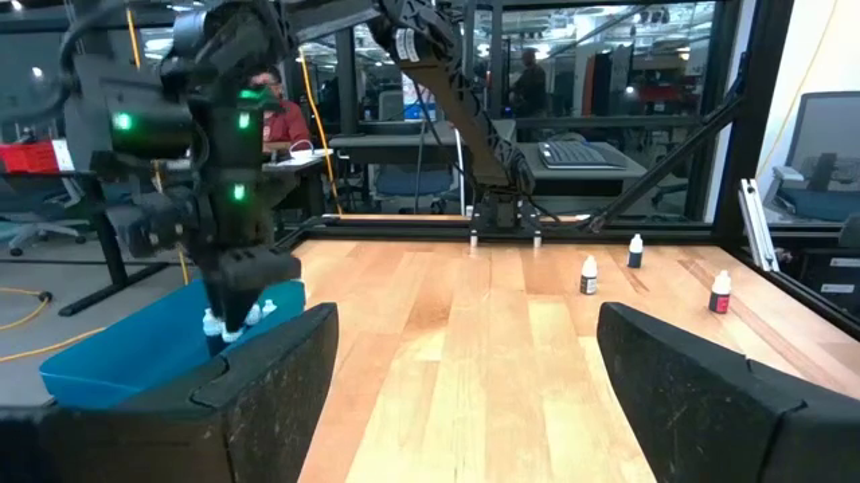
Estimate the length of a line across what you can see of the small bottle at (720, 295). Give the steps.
Real span ≈ 4.7 cm
Edge pixels: (717, 311), (725, 272)
Span in pixels = √((725 − 717)² + (311 − 272)²) = 40 px
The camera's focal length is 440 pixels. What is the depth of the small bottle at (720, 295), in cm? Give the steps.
Distance = focal length × real span / span in pixels = 440 × 4.7 / 40 = 51.7 cm
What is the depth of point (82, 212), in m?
3.089
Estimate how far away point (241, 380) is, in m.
0.066
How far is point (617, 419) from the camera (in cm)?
34.2
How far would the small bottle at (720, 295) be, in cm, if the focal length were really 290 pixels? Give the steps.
Distance = focal length × real span / span in pixels = 290 × 4.7 / 40 = 34.1 cm
